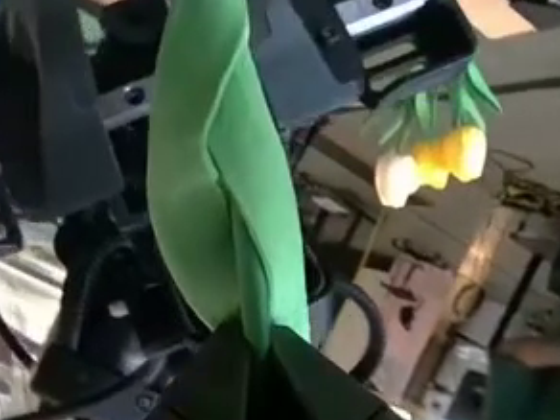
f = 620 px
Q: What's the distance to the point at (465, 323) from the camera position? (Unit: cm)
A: 508.1 centimetres or so.
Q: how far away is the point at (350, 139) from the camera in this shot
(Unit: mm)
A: Its depth is about 4817 millimetres.
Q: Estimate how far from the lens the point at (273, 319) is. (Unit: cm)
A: Depth: 10.0 centimetres.
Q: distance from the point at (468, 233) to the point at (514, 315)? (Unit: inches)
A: Approximately 38.6 inches.
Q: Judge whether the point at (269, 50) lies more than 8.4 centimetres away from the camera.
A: yep
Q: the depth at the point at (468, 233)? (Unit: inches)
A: I'd say 216.3 inches.
